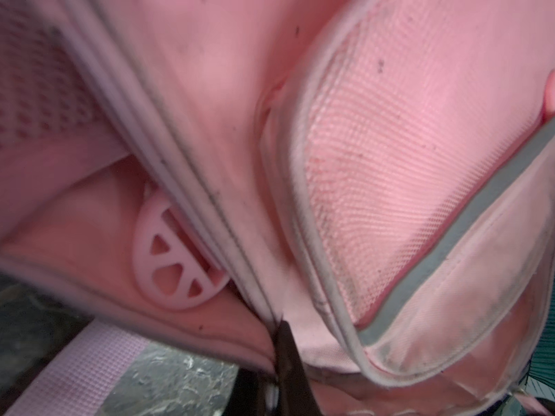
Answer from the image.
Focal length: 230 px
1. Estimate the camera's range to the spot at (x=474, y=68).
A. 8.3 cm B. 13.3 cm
A
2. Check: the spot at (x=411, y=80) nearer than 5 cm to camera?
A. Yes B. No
B
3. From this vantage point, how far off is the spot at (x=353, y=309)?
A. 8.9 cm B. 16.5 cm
A
